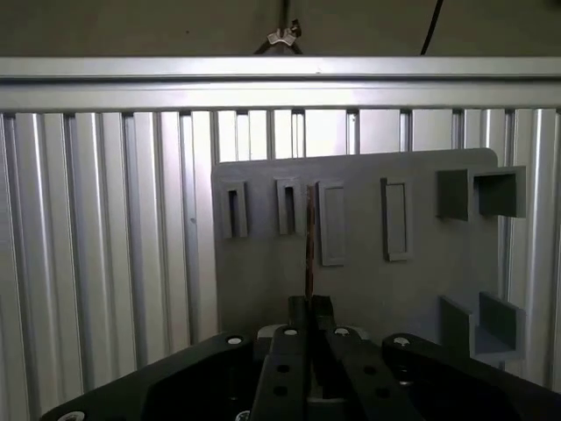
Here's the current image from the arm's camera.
**Question:** camera to pixel (228, 231) distance pls
[A] 79.8 centimeters
[B] 146.5 centimeters
[C] 23.7 centimeters
[D] 43.5 centimeters
**Answer:** [C] 23.7 centimeters

**Question:** Determine whether pixel (102, 351) or pixel (145, 382) is closer to the camera.
[A] pixel (102, 351)
[B] pixel (145, 382)
**Answer:** [B] pixel (145, 382)

**Question:** In this picture, how far from the camera is pixel (82, 60)?
[A] 38.5 centimeters
[B] 23.3 centimeters
**Answer:** [B] 23.3 centimeters

